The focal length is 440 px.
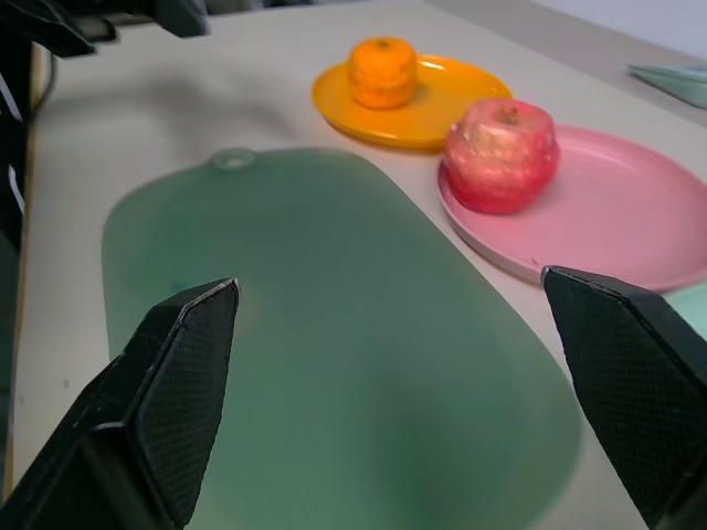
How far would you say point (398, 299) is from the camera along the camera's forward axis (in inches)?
9.93

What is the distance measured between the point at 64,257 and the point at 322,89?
0.966 ft

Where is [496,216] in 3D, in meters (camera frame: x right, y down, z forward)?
(0.103, -0.033, 0.305)

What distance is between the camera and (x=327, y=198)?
12.73 inches

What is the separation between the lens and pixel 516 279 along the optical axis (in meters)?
0.266

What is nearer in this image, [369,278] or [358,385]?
[358,385]

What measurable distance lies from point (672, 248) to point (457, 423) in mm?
192

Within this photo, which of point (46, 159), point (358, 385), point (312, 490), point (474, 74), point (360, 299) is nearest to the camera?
point (312, 490)

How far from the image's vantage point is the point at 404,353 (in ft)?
0.739

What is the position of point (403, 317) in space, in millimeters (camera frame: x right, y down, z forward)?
(30, 30, 243)

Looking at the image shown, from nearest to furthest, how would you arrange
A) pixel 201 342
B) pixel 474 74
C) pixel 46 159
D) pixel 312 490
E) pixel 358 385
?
pixel 201 342 < pixel 312 490 < pixel 358 385 < pixel 46 159 < pixel 474 74

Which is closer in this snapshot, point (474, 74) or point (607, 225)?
point (607, 225)

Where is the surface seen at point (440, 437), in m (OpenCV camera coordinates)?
(0.041, 0.077, 0.193)

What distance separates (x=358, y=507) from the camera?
0.561 feet

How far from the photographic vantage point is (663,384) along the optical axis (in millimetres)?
63

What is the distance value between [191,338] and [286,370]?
0.492 feet

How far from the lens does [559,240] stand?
0.945ft

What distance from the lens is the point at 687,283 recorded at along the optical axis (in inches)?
9.68

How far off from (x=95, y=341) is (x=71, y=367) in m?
0.017

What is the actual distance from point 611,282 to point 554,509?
0.133 metres

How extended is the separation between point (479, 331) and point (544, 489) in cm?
8.2

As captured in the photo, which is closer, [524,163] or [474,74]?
[524,163]

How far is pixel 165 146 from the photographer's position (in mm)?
377
